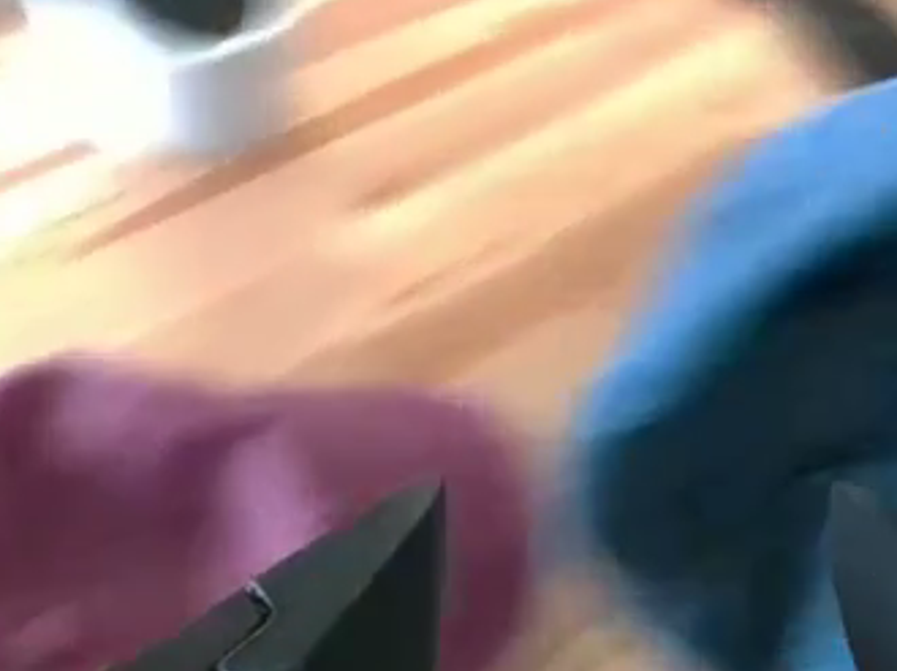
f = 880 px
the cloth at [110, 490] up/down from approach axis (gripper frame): Down: 3.8 inches.
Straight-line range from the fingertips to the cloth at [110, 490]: 11.3 inches.
